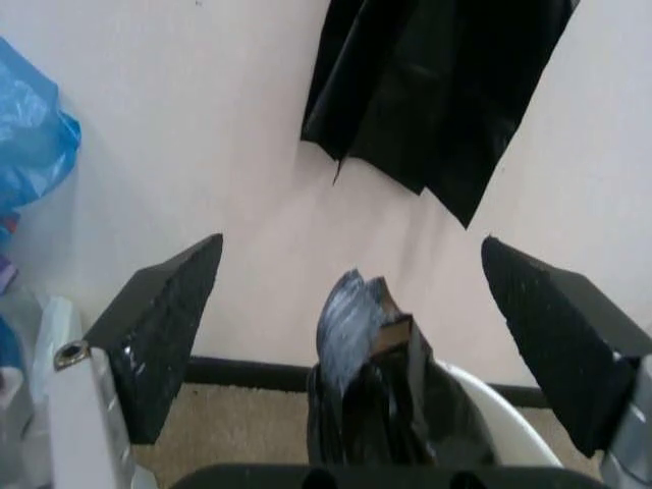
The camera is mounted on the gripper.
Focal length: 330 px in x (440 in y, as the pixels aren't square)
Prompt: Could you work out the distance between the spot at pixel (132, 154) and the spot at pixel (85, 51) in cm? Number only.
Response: 10.0

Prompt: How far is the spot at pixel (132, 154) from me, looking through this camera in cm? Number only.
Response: 43.9

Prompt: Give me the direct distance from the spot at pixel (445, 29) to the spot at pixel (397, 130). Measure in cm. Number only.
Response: 11.0

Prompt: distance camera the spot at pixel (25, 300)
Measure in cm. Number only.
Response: 47.3

